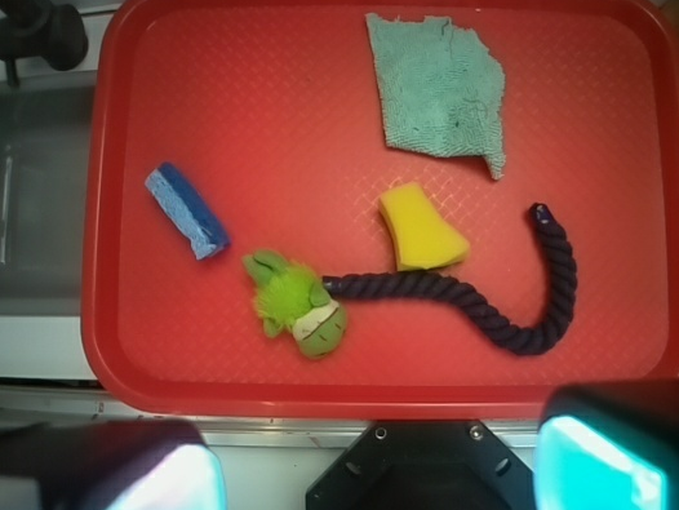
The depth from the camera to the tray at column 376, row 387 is 265 millimetres.
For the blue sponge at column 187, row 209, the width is 23 millimetres.
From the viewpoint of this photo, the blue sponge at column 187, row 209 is 250 millimetres away.
